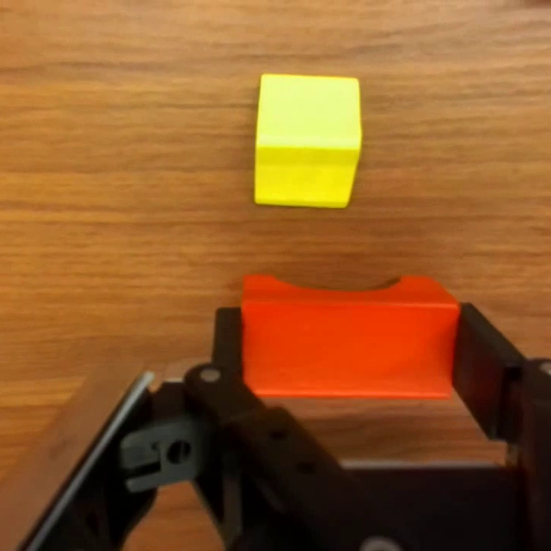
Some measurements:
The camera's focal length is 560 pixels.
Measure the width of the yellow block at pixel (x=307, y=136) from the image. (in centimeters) 2.9 cm
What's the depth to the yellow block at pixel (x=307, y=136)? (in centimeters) 15.8 cm
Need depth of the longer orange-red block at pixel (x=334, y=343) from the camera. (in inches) 6.2 in
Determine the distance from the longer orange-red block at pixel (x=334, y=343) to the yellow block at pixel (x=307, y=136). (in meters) 0.059 m
